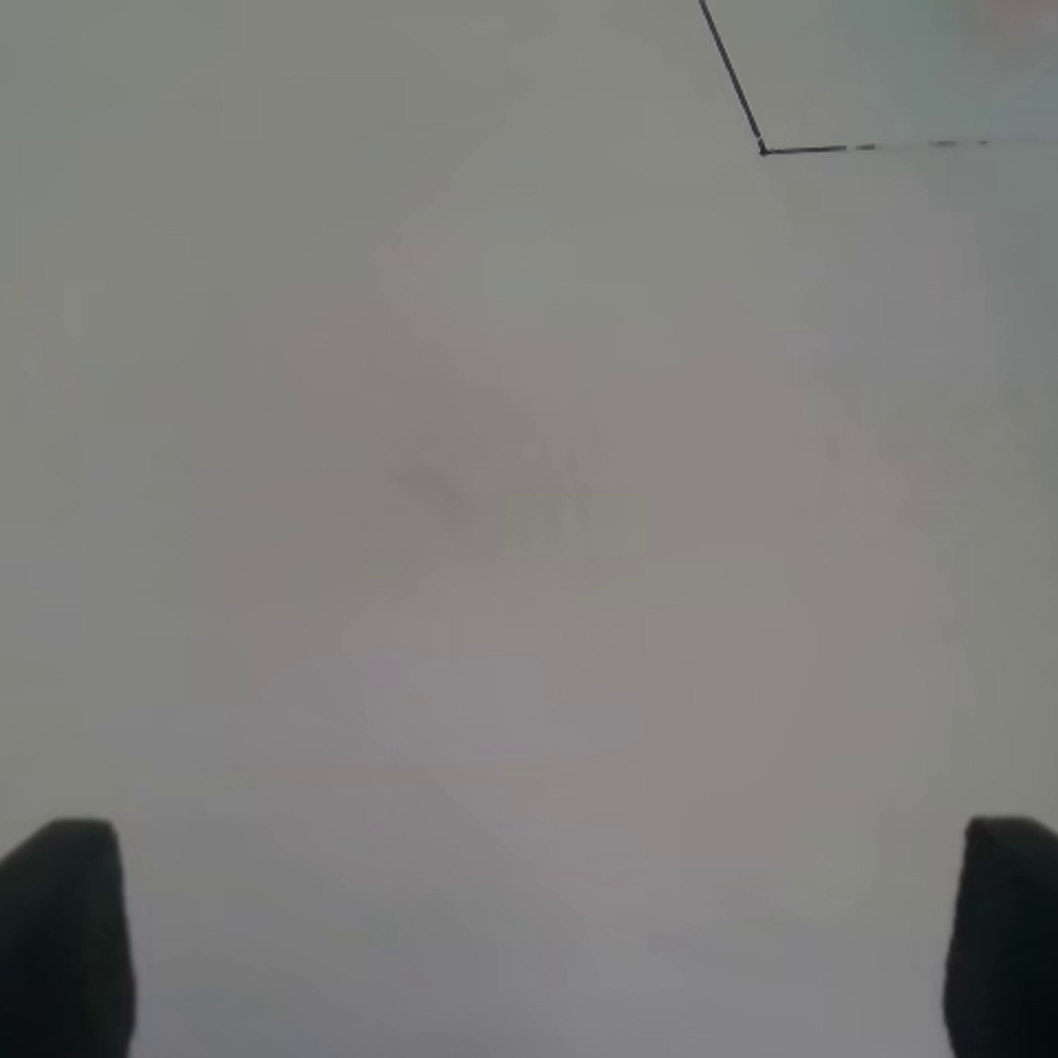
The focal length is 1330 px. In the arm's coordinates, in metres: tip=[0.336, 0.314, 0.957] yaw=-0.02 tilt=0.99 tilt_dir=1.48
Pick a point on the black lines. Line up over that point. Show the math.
Black lines: at (763, 148)
Going straight down, the gripper lands: below the image
Gap right in the image ≈ 0.121 m
Gap up in the image ≈ 0.372 m
Image right, in the arm's axes = (cos(yaw), sin(yaw)) = (cos(-0.02), sin(-0.02)) = (1.000, -0.020)
Image up, in the arm's axes = (-sin(yaw), cos(yaw)) = (0.020, 1.000)
Move = gap right × image right + gap up × image up = 0.121 × (1.000, -0.020) + 0.372 × (0.020, 1.000) = (0.128, 0.370) m
New position = tip + move = (0.336, 0.314) + (0.128, 0.370) = (0.464, 0.684) m
Distance to move = √(0.128² + 0.370²) = 0.392 m
Lined up before moving (within 0.02 m)? 0.392 ≥ 0.02, so no
